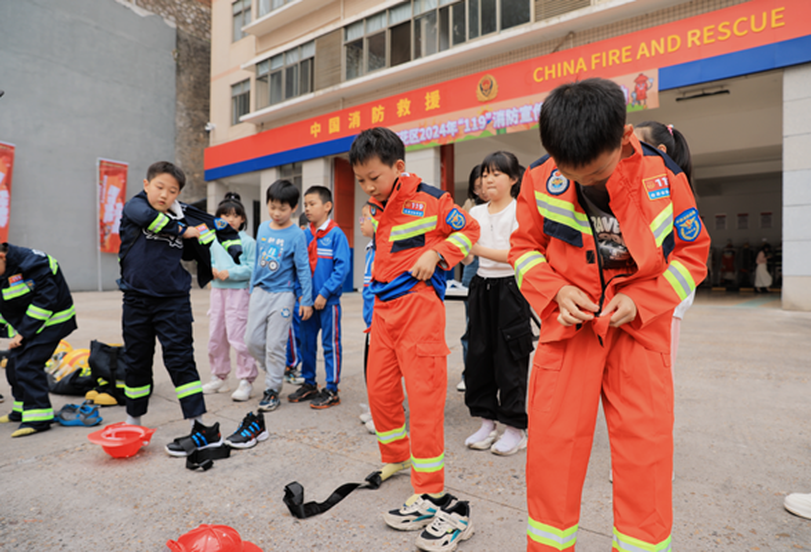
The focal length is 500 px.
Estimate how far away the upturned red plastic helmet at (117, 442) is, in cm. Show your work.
Edges: (91, 432), (147, 444)
True size ≈ 30.5 cm
Size in the image = √((147 - 91)² + (444 - 432)²) = 57 px
Depth = focal length · true size / size in the image = 500 · 30.5 / 57 = 267.5 cm
